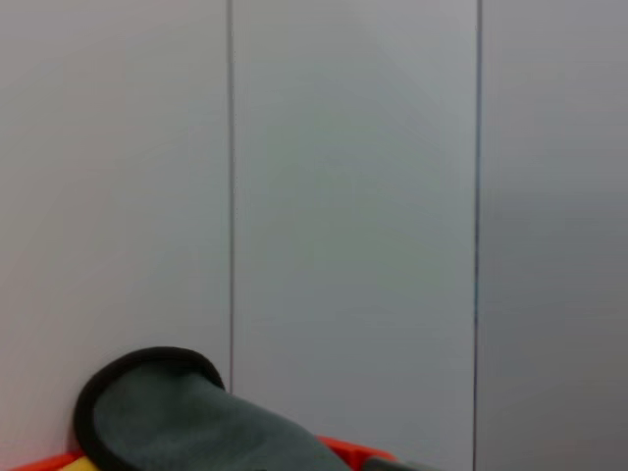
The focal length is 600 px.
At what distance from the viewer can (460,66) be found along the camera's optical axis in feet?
2.227

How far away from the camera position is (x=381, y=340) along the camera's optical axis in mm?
572

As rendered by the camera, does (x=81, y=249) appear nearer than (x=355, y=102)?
Yes

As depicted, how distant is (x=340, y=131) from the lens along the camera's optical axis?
0.508 metres

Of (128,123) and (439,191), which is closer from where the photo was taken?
(128,123)

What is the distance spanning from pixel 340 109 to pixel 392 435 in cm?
32.0

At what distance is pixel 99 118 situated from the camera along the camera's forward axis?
32.9 cm

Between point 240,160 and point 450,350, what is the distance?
0.388 m

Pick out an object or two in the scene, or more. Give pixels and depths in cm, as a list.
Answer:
- towel (187, 423): 32.0 cm
- pale panelled wall (353, 196): 52.6 cm

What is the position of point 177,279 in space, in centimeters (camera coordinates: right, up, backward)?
(-8.2, -2.6, -37.5)

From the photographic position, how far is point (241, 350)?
16.65 inches

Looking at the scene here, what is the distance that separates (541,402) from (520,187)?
24.3cm

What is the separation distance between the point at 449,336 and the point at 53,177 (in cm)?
49.5

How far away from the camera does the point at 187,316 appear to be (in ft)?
1.257

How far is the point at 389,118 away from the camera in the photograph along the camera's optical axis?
567 mm

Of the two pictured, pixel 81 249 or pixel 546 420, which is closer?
pixel 81 249

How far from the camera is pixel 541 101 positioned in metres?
0.668

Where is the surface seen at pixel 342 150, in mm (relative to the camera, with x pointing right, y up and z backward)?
(30, 75, -511)
